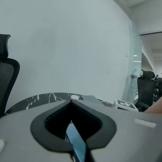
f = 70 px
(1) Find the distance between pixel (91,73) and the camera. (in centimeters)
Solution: 87.4
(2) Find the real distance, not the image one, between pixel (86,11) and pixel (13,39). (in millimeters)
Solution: 892
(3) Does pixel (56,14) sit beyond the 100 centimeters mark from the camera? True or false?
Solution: False.
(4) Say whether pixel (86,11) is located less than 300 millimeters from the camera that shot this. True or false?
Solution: False.
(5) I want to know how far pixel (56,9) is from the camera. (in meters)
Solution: 0.456
